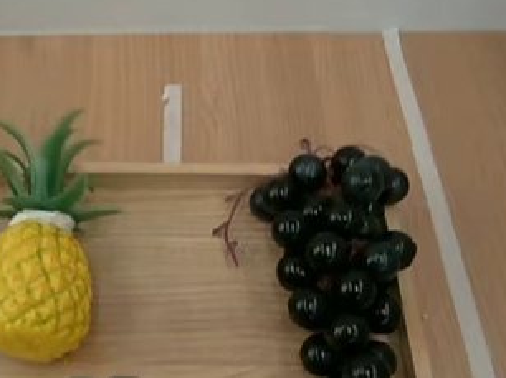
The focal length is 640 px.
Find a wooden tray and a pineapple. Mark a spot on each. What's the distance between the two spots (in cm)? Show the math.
Wooden tray: at (190, 324), depth ≈ 34.5 cm
Pineapple: at (32, 299), depth ≈ 29.2 cm
Difference across the image ≈ 7.6 cm
Depth difference = 34.5 - 29.2 = 5.3 cm
Distance = √(difference across the image² + depth difference²) = √(7.6² + 5.3²) = 9.3 cm
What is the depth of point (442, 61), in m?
0.467
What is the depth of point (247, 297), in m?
0.353
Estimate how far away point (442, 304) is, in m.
0.358
